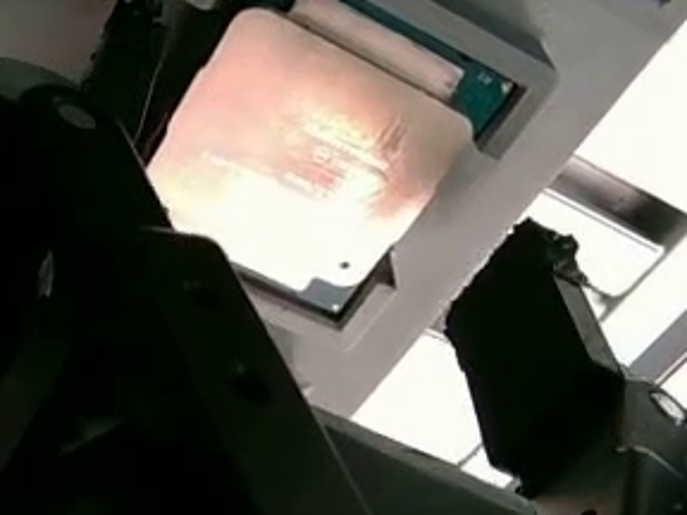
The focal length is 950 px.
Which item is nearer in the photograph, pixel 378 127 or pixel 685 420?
pixel 685 420

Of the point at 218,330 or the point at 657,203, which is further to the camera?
the point at 657,203

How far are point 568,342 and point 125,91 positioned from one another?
0.224 feet

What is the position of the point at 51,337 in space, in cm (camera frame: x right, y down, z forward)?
(-3.0, 0.8, 9.6)

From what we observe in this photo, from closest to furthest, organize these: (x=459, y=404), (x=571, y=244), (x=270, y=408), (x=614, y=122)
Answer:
(x=270, y=408) < (x=571, y=244) < (x=614, y=122) < (x=459, y=404)

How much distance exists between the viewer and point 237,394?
0.079m

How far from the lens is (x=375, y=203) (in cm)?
15.6

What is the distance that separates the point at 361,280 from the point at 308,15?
0.161 feet

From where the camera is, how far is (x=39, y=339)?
9.8cm

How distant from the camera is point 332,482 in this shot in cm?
7.5

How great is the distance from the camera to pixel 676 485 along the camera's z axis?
10.4 cm

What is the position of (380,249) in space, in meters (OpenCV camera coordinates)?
(0.006, -0.002, 0.162)

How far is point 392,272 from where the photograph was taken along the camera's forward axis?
172mm

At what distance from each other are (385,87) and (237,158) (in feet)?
0.085

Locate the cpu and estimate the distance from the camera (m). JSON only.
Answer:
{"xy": [304, 153], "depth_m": 0.149}

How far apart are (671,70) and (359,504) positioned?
0.398 feet

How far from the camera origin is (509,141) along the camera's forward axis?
0.154 meters

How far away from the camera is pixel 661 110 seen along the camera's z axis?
0.174 m
